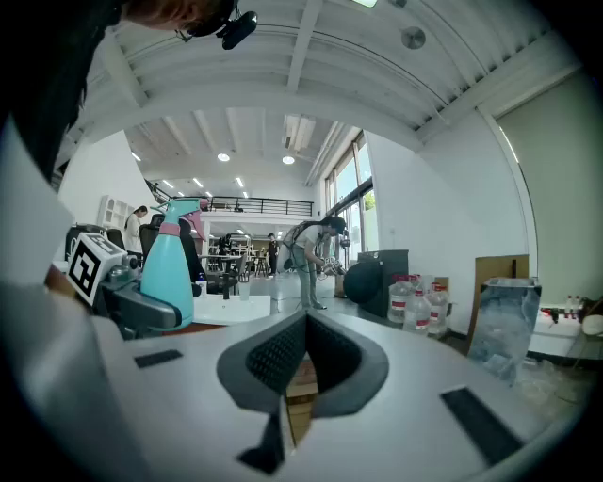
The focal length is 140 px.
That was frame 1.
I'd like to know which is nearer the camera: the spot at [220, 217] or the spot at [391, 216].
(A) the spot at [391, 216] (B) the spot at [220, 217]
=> (A) the spot at [391, 216]
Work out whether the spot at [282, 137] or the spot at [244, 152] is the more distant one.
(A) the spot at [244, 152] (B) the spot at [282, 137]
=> (A) the spot at [244, 152]
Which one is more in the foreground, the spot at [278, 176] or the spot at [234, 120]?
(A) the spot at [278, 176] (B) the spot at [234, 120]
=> (B) the spot at [234, 120]
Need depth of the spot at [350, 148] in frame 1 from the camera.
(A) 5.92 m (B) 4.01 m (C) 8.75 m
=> (B) 4.01 m
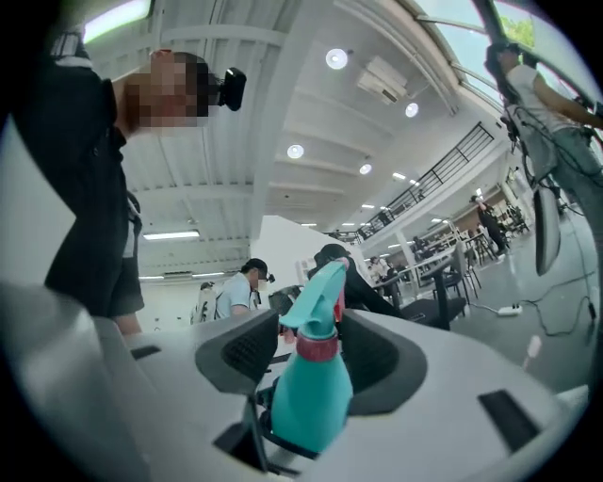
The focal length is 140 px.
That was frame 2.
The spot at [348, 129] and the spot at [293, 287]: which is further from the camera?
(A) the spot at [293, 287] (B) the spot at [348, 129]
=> (B) the spot at [348, 129]
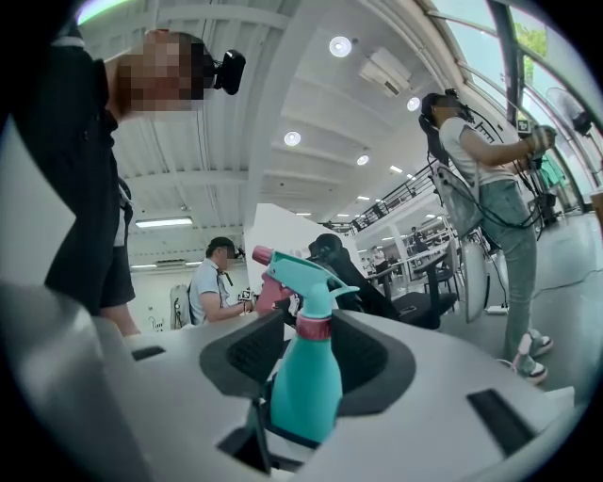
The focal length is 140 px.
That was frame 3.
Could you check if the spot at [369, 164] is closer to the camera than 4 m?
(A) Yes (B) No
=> (B) No
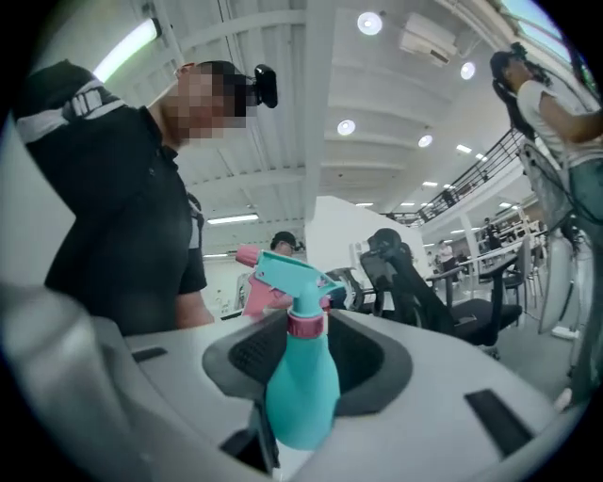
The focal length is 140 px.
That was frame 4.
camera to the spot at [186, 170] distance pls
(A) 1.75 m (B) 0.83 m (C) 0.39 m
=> (A) 1.75 m
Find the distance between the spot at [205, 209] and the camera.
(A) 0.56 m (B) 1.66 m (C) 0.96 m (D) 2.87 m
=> (D) 2.87 m
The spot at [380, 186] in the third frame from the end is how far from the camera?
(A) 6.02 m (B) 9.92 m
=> (A) 6.02 m
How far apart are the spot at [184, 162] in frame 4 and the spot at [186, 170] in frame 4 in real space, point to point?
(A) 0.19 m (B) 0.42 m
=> (A) 0.19 m
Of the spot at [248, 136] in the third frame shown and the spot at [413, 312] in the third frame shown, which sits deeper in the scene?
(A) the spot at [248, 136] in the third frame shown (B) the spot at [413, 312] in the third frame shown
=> (A) the spot at [248, 136] in the third frame shown
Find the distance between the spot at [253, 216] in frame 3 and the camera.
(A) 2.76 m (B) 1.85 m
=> (A) 2.76 m
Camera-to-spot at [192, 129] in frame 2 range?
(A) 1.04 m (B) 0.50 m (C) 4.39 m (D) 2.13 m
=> (A) 1.04 m
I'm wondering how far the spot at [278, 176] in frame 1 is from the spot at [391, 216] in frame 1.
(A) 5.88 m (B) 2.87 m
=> (A) 5.88 m
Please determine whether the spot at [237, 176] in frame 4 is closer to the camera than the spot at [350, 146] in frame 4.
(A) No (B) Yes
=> (B) Yes
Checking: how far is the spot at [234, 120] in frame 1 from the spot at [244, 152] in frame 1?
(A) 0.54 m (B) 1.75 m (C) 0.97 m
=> (B) 1.75 m
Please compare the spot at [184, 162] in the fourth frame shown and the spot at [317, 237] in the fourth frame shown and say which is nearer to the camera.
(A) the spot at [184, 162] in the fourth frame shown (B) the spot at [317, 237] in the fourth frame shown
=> (A) the spot at [184, 162] in the fourth frame shown
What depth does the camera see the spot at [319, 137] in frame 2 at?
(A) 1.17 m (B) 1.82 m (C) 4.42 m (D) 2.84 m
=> (C) 4.42 m
